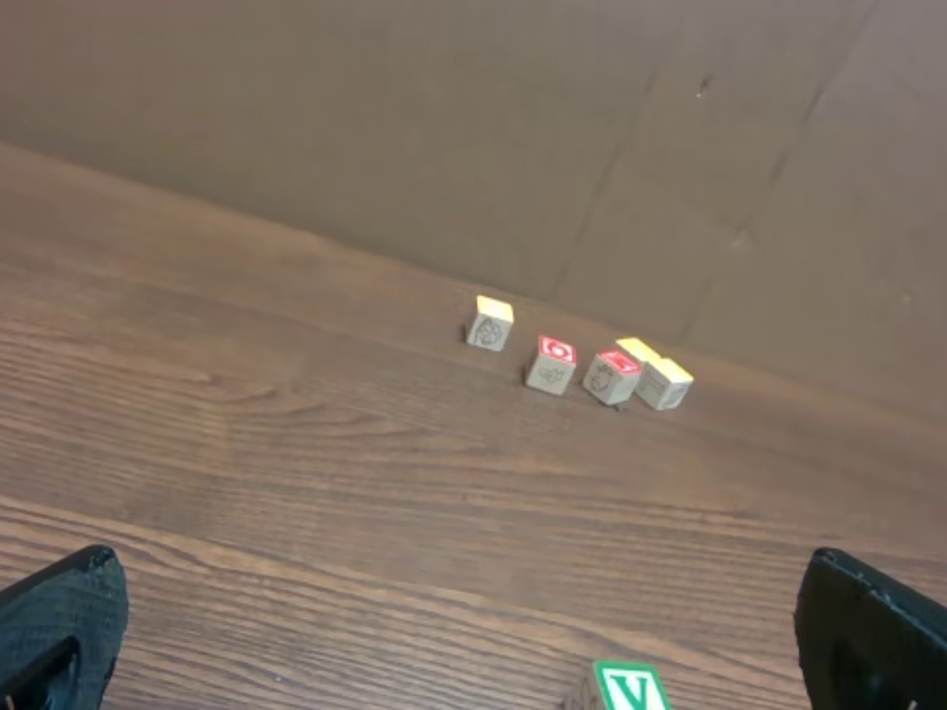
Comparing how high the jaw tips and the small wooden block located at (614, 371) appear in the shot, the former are lower.
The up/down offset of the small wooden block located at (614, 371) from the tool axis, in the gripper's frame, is 0.16 m down.
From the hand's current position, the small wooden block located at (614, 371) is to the right.
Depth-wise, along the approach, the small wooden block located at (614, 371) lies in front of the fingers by 0.37 m.
